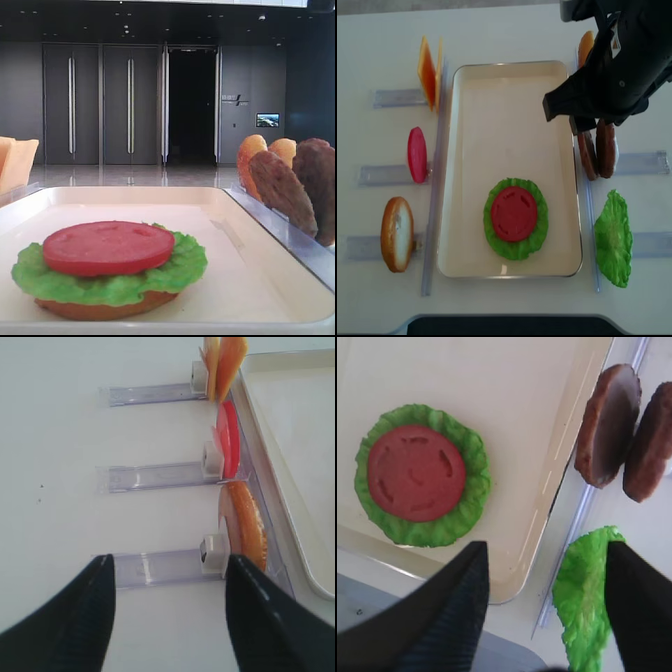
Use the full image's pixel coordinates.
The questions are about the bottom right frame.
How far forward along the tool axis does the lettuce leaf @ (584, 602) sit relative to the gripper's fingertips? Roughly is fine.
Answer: 0.12 metres
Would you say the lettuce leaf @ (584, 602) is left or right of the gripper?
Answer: right
